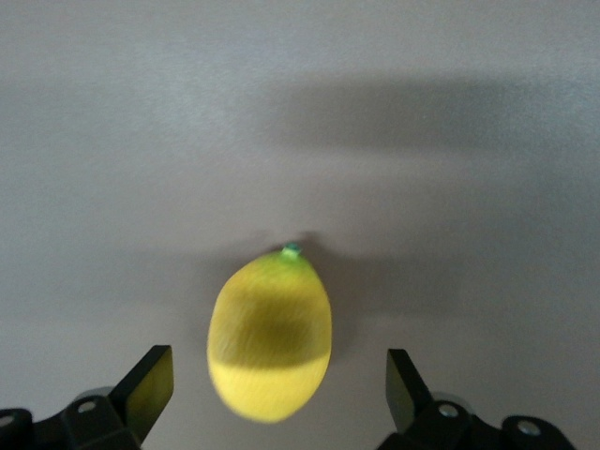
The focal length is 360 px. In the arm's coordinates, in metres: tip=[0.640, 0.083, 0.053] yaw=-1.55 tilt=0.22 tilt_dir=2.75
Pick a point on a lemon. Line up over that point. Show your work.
Lemon: at (269, 332)
Spot straight below the gripper: (280, 366)
Error right in the image ≈ -0.005 m
Error up in the image ≈ 0.016 m
Image right, in the arm's axes = (cos(yaw), sin(yaw)) = (cos(-1.55), sin(-1.55)) = (0.021, -1.000)
Image up, in the arm's axes = (-sin(yaw), cos(yaw)) = (1.000, 0.021)
Move = error right × image right + error up × image up = -0.005 × (0.021, -1.000) + 0.016 × (1.000, 0.021) = (0.016, 0.005) m
New position = tip + move = (0.640, 0.083) + (0.016, 0.005) = (0.656, 0.088) m
Distance to move = √(0.016² + 0.005²) = 0.017 m
Lined up before the move (within 0.02 m)? 0.017 < 0.02, so yes
